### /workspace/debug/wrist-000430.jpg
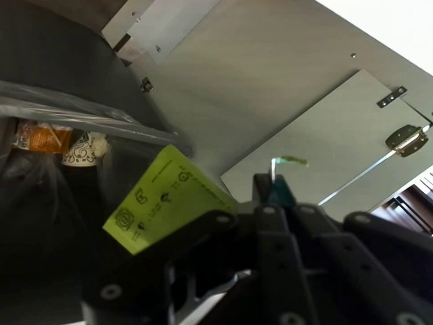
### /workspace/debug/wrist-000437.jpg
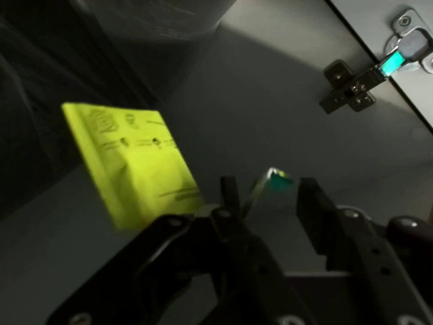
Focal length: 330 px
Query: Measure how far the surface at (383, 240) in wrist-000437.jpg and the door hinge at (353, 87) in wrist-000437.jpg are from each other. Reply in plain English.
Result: From the surface at (383, 240) in wrist-000437.jpg to the door hinge at (353, 87) in wrist-000437.jpg it is 24.3 centimetres.
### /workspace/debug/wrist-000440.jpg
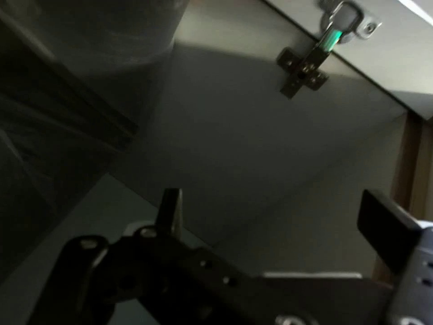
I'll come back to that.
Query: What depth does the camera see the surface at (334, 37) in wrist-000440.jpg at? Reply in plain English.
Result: The depth of the surface at (334, 37) in wrist-000440.jpg is 31.5 centimetres.
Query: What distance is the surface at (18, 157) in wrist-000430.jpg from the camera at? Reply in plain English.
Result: The camera sees the surface at (18, 157) in wrist-000430.jpg at a depth of 69.9 centimetres.
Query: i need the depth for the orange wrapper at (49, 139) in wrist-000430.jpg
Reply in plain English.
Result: The image puts the orange wrapper at (49, 139) in wrist-000430.jpg at a depth of 68.5 centimetres.
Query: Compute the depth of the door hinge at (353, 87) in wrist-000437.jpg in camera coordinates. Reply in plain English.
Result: Seen from the camera, the door hinge at (353, 87) in wrist-000437.jpg lies at a depth of 31.3 centimetres.
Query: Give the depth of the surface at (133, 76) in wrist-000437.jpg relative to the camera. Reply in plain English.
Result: The camera's distance to the surface at (133, 76) in wrist-000437.jpg comes out to 41.8 centimetres.
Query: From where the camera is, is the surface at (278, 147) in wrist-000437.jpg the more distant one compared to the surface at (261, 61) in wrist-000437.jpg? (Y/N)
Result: Y.
